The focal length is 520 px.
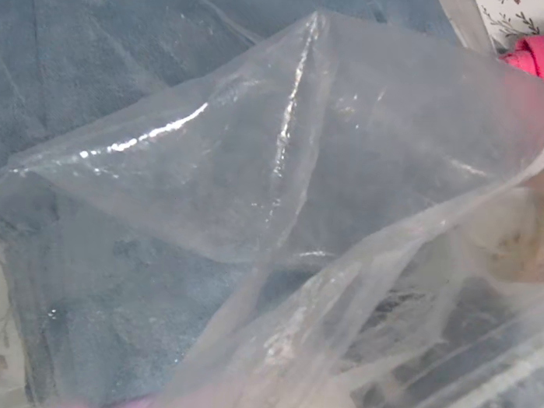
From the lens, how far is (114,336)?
0.818 ft

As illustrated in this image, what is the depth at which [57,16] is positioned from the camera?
318mm

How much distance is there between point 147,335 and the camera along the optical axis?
0.248 meters

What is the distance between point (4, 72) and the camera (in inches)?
12.16

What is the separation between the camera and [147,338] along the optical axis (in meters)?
0.248

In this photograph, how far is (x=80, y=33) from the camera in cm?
31.4
